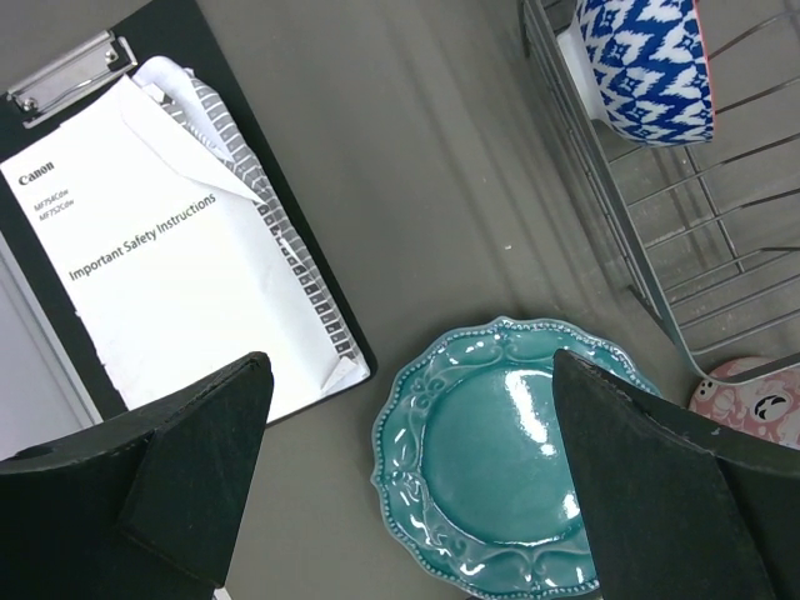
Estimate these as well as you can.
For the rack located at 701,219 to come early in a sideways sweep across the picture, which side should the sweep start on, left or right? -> right
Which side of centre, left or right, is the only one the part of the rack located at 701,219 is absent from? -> left
